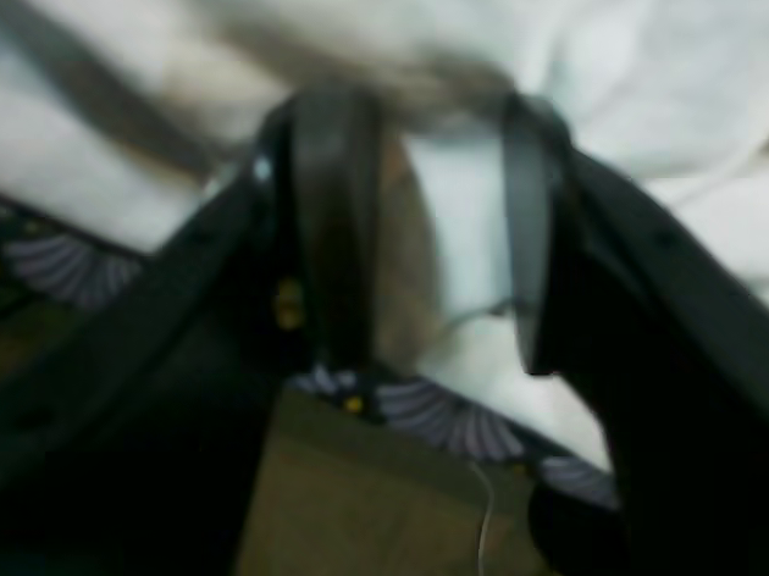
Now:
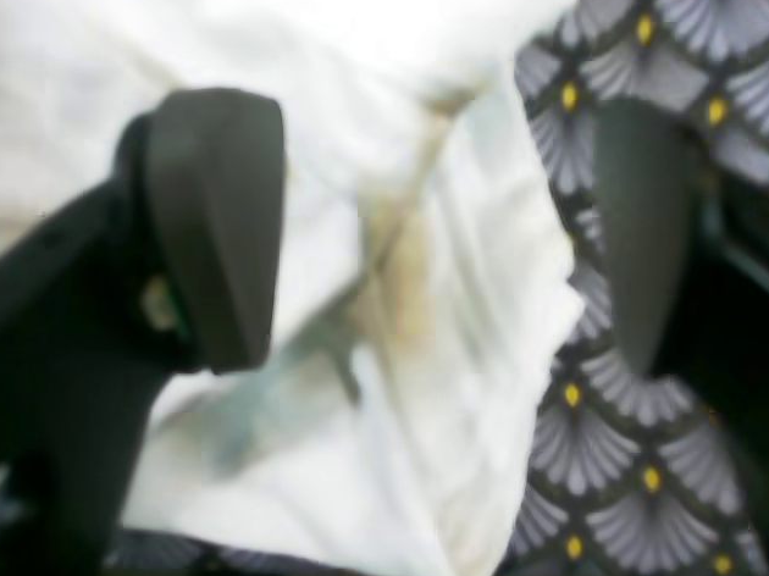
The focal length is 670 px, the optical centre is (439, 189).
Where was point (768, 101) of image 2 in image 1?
out of view
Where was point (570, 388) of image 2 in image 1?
out of view
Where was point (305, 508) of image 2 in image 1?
hidden
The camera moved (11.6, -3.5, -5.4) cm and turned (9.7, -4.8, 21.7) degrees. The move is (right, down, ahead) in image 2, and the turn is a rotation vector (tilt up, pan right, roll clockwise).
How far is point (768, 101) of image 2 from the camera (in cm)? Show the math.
Match in image 1: out of view, so can't triangulate
Depth ≈ 17.4 cm
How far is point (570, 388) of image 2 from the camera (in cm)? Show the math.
Match in image 1: out of view, so can't triangulate
Depth ≈ 17.8 cm
